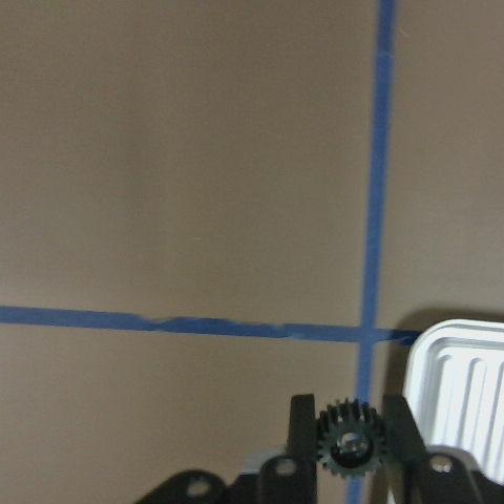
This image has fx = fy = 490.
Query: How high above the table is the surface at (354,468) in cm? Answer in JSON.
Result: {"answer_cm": 16.5}
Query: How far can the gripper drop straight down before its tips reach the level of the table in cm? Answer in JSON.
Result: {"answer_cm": 13.2}
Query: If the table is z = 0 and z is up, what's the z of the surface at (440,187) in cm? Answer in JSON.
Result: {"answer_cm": 0.0}
